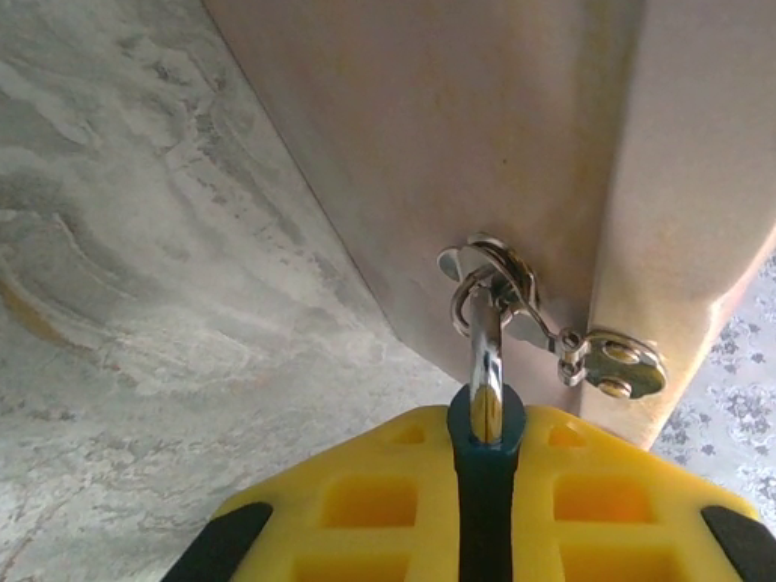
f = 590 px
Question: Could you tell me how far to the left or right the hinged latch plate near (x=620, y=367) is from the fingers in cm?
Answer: right: 1.9

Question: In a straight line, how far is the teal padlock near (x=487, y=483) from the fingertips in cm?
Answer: 2.0

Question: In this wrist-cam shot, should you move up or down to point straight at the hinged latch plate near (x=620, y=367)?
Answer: up

